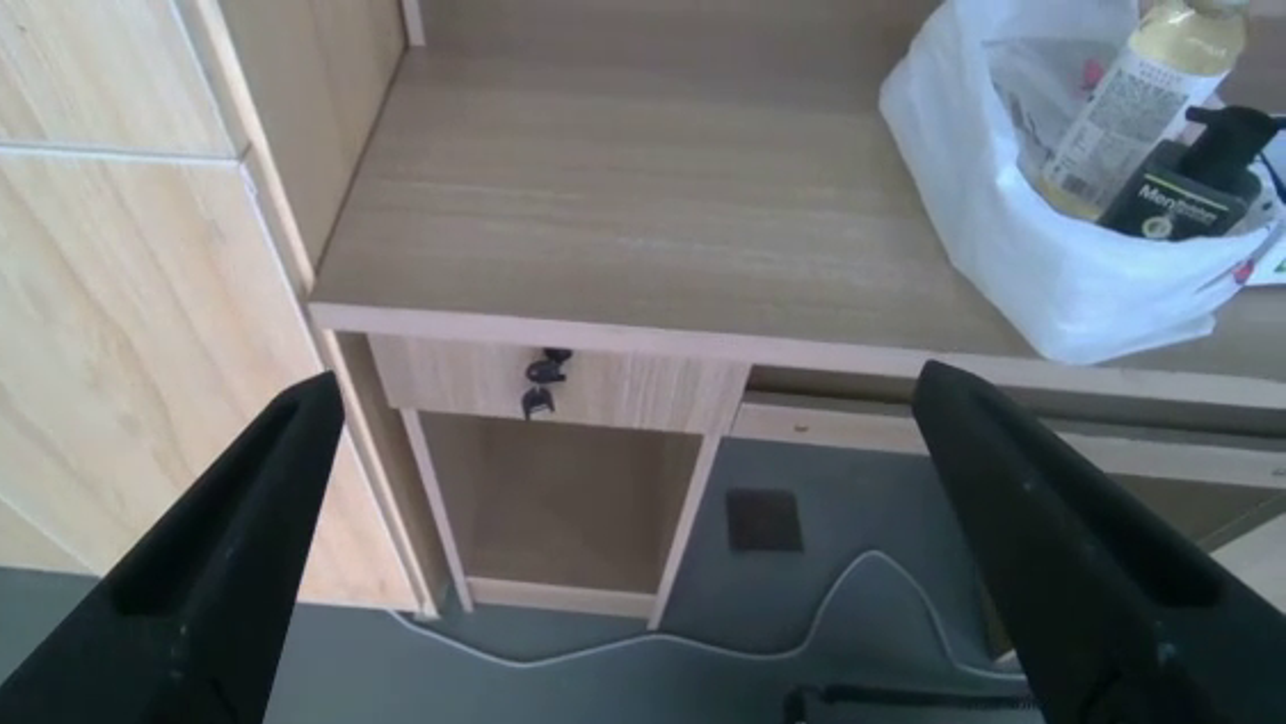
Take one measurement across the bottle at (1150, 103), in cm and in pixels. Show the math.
Actual span ~ 5.4 cm
Opposite edges: (1109, 72), (1182, 127)
Span in the image = sqrt((1182 - 1109)**2 + (127 - 72)**2) = 91 px
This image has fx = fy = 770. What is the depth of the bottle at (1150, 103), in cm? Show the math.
Distance from the camera = focal length * actual span / span in the image = 770 * 5.4 / 91 = 45.7 cm
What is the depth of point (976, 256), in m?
0.487
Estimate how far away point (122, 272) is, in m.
0.515
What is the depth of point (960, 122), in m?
0.492
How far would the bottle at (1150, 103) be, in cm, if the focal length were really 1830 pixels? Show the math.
Distance from the camera = focal length * actual span / span in the image = 1830 * 5.4 / 91 = 108.6 cm
